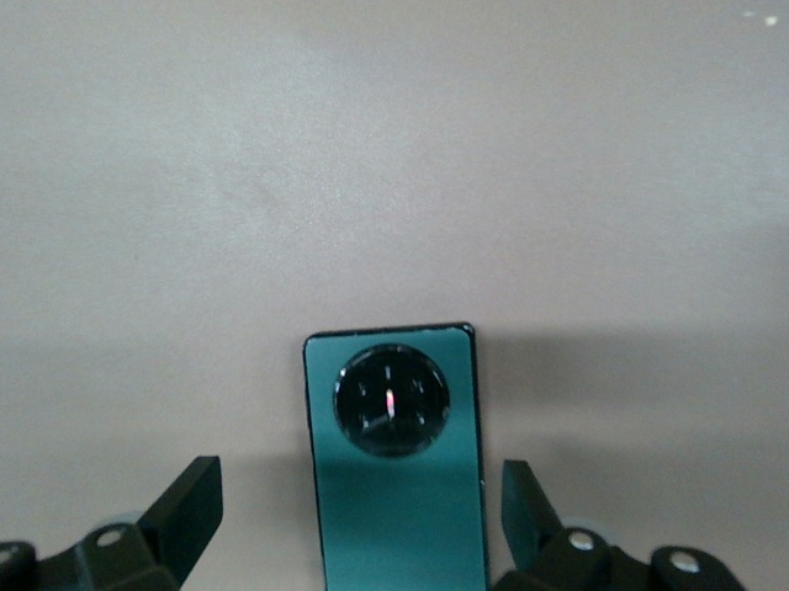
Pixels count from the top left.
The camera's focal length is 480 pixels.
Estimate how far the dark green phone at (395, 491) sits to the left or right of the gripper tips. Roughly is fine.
10 millimetres to the right

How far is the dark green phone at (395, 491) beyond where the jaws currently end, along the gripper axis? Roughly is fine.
34 millimetres

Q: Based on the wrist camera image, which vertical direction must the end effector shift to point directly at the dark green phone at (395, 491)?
down

